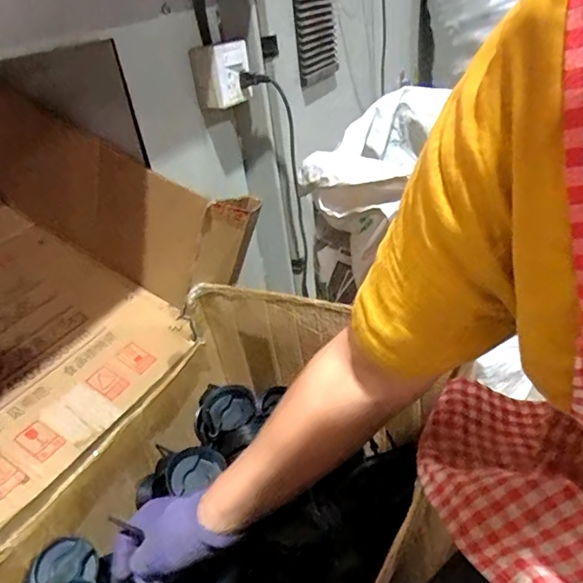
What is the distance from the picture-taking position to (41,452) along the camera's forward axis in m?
0.57

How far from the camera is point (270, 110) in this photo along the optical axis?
0.80 meters

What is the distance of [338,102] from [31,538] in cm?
87.0

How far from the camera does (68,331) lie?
27.58 inches

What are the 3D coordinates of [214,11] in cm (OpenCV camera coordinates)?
(-11.5, -41.9, 72.6)

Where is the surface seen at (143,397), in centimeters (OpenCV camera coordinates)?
(-20.4, 14.6, 66.4)

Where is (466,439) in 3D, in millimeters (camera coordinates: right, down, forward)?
(160, 136, 439)

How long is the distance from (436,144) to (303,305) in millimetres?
426

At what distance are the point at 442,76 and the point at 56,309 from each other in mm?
1145

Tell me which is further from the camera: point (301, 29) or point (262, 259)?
point (262, 259)

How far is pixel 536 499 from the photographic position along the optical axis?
1.052 ft

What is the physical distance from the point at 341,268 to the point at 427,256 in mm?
388

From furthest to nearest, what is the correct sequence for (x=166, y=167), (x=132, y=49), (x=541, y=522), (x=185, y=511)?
(x=166, y=167) → (x=132, y=49) → (x=185, y=511) → (x=541, y=522)

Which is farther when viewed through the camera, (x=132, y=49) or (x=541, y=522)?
(x=132, y=49)

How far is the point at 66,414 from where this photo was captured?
611 millimetres

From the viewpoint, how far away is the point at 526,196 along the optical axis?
213 millimetres

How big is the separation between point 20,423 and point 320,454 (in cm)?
39.9

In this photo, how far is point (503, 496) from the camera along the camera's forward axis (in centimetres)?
33.1

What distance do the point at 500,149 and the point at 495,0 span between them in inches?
47.09

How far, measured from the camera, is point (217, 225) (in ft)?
2.22

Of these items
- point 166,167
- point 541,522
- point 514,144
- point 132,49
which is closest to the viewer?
point 514,144

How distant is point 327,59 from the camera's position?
0.90 meters

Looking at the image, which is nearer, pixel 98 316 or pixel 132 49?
pixel 132 49
